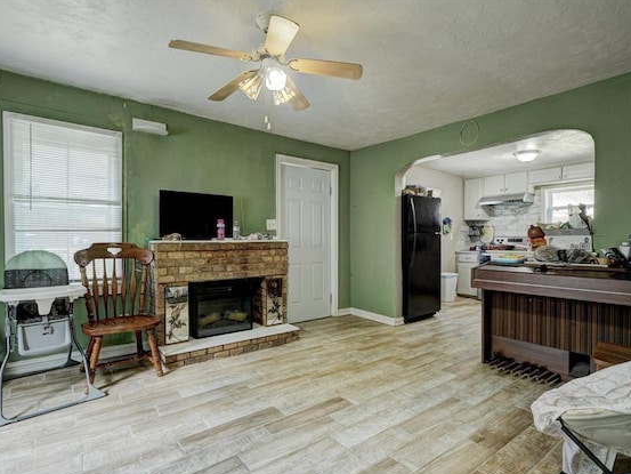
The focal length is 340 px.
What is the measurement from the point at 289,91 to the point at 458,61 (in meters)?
1.32

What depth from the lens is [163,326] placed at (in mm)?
3264

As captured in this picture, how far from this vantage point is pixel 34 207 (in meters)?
2.98

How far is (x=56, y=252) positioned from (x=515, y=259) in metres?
4.21

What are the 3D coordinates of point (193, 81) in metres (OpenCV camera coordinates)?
(-1.06, -1.35, 2.97)

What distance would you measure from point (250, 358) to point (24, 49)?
3.07m

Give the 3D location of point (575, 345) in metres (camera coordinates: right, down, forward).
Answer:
(2.13, 0.89, 2.70)

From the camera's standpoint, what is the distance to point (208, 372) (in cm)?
298

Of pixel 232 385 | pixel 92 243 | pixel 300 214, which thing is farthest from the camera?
pixel 300 214

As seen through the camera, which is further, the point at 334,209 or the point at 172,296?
the point at 334,209

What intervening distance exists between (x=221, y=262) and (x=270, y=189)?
4.20ft

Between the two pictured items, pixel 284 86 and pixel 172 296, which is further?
pixel 172 296

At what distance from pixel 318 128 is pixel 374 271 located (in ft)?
7.04

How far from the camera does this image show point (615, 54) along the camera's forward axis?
239 cm

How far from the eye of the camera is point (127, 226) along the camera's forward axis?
3.41 m

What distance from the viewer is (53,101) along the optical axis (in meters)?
3.06

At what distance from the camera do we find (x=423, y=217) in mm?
4849

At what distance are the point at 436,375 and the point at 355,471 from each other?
1450mm

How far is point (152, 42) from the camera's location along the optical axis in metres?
2.37

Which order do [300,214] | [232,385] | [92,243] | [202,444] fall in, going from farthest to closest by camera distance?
[300,214], [92,243], [232,385], [202,444]

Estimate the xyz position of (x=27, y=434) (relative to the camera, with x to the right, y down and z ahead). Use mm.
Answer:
(-1739, 1195, 2072)

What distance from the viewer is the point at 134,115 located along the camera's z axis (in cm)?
344
